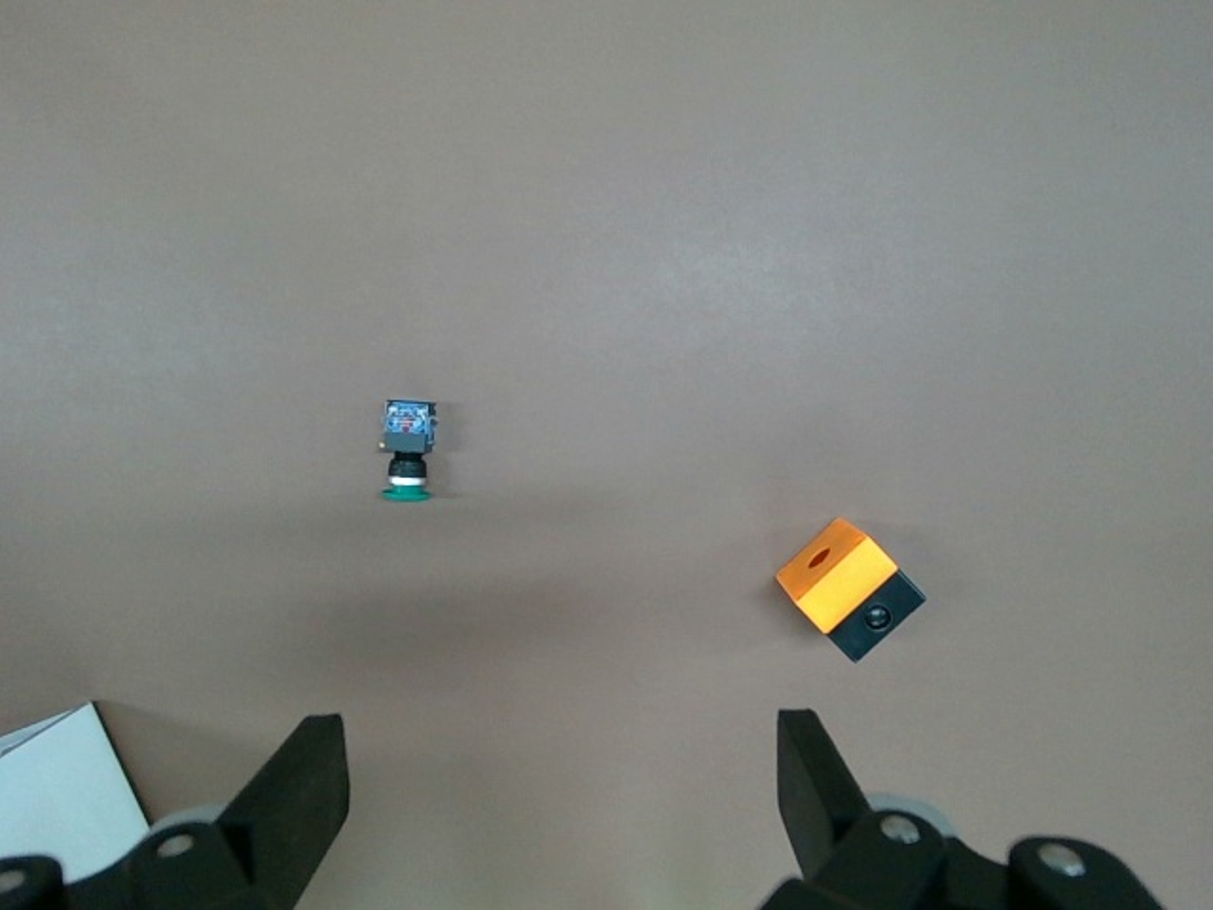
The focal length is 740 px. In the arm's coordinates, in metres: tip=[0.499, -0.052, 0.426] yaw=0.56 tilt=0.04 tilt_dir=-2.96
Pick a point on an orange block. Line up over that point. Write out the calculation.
Orange block: pixel (836, 573)
Where the gripper would land: (612, 477)
Gap right in the picture ≈ 0.161 m
Gap up in the picture ≈ -0.061 m
Picture right, in the arm's axes = (cos(yaw), sin(yaw)) = (cos(0.56), sin(0.56)) = (0.847, 0.531)
Picture up, in the arm's axes = (-sin(yaw), cos(yaw)) = (-0.531, 0.847)
Move = gap right × picture right + gap up × picture up = 0.161 × (0.847, 0.531) + (-0.061) × (-0.531, 0.847) = (0.169, 0.034) m
Goal = tip + move = (0.499, -0.052) + (0.169, 0.034) = (0.668, -0.018) m
Length of the move = √(0.169² + 0.034²) = 0.172 m
Lined up already (within 0.02 m)? 0.172 ≥ 0.02, so no
